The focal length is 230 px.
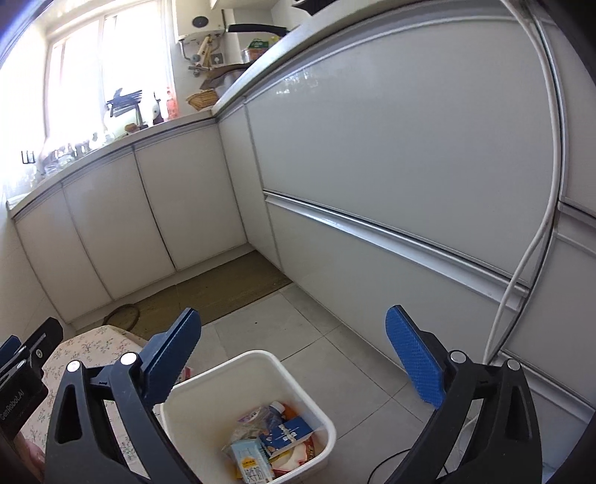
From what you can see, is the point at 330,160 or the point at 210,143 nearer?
the point at 330,160

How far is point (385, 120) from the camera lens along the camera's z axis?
25.4cm

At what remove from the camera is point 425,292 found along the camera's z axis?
30.4cm

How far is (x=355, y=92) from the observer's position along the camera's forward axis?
271 millimetres

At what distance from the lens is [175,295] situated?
98.5 cm

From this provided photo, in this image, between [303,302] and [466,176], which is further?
[303,302]

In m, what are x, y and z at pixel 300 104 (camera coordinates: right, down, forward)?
(0.013, -0.276, 0.388)

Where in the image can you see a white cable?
[523, 261]

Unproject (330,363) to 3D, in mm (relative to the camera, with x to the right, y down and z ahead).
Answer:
(103, 325, 575)

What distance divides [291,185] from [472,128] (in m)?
0.43

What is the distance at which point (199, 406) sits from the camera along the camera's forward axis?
314 mm

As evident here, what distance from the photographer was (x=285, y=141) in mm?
492

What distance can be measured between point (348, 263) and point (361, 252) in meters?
0.06

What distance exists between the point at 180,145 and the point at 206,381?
0.92 metres

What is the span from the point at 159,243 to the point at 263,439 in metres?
0.91

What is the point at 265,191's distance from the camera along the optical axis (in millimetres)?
709

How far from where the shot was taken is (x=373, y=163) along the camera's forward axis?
1.015ft

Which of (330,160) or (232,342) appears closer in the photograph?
(330,160)
